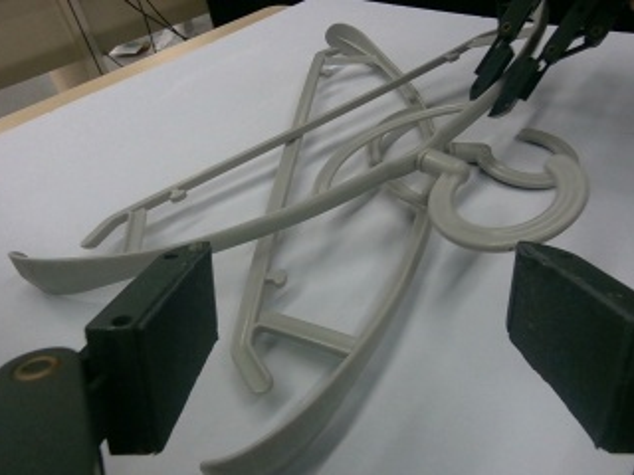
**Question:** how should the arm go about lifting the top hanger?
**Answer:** grip it firmly, lift slowly so it untangles

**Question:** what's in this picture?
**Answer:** Grey plastic clothes hangers lie tangled on a white tabletop, with dark gripper fingers at the near edges and another dark gripper-like tool at the top right.

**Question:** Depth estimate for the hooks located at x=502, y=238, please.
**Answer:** 7.7 inches.

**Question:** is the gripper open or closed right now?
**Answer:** open

